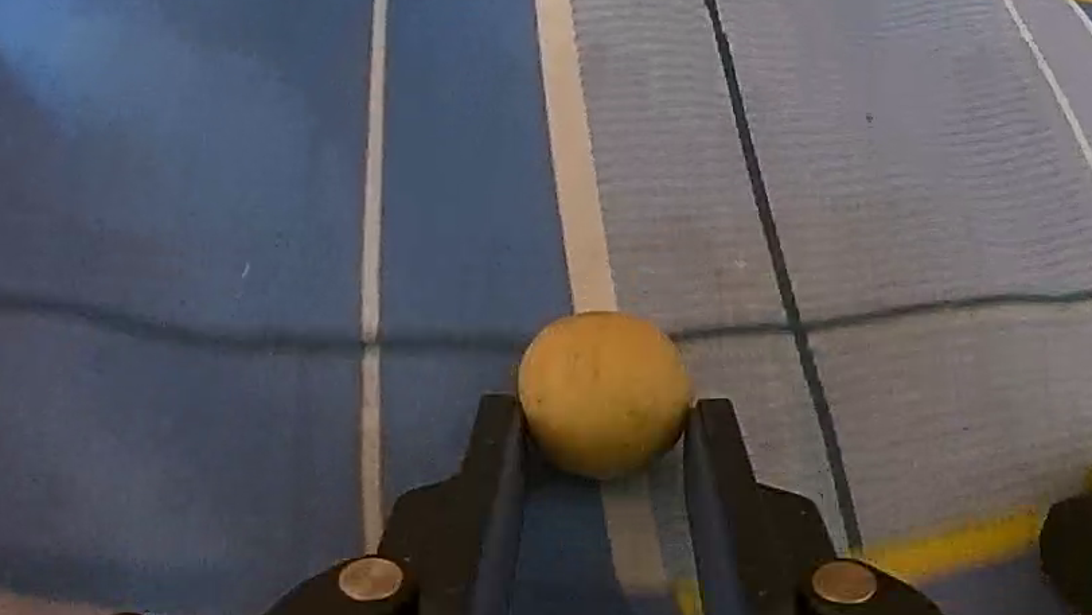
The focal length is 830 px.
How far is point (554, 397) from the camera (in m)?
0.11
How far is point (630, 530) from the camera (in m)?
0.12
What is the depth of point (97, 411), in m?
0.11
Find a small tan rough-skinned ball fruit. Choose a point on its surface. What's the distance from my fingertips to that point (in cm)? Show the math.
Where the fingertips would meet: pixel (598, 420), depth ≈ 13.1 cm
Small tan rough-skinned ball fruit: pixel (604, 386), depth ≈ 11.0 cm
Forward = object depth - fingertip depth = 11.0 - 13.1 = -2.1 cm
Right of the fingertips ≈ 0.1 cm
Down from the fingertips ≈ -1.0 cm
Straight-line distance = √(forward² + right² + down²) = √((-2.1)² + 0.1² + (-1.0)²) = 2.3 cm
